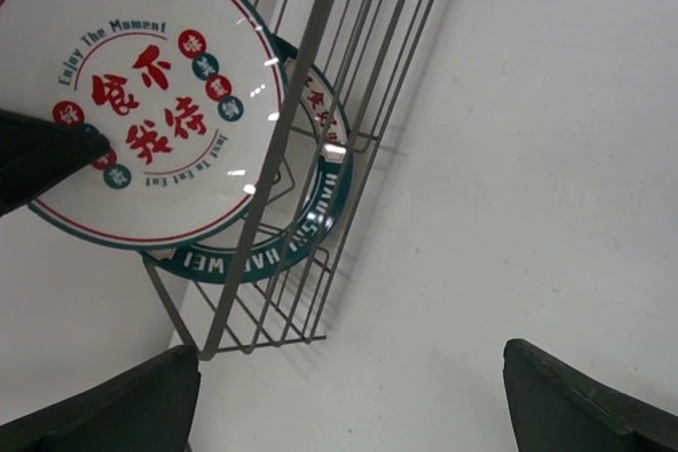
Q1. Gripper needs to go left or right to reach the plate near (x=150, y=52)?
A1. left

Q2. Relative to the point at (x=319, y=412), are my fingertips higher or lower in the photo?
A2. higher

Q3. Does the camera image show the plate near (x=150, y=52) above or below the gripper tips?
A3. above

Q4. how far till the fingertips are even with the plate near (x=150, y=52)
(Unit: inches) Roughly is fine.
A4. ~10 inches

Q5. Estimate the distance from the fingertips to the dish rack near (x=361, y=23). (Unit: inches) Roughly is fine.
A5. ~14 inches

